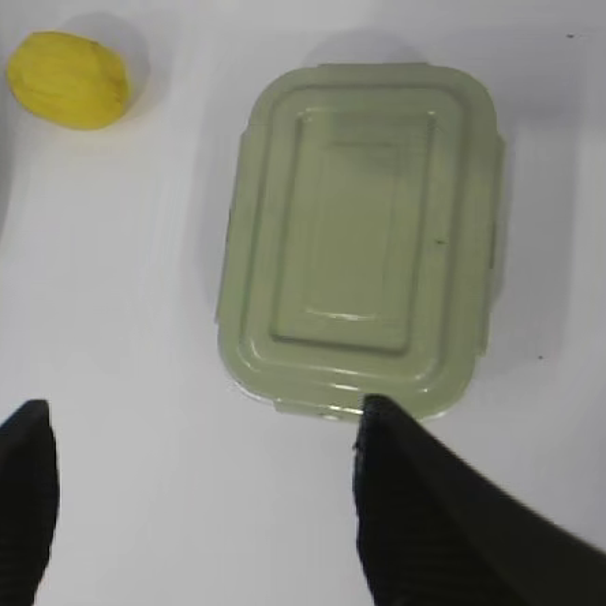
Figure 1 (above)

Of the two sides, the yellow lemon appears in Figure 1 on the left.
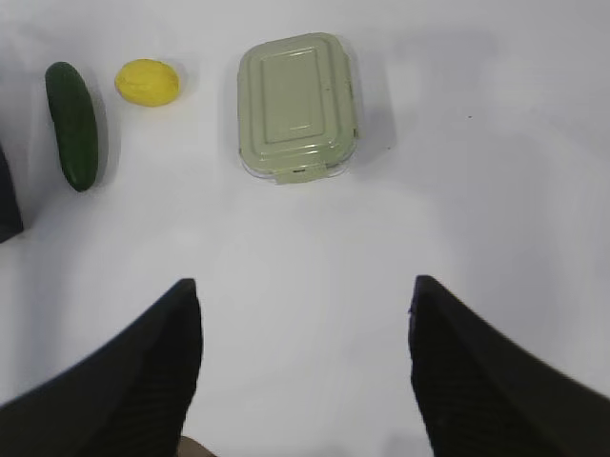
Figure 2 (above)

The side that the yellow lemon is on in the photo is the left.
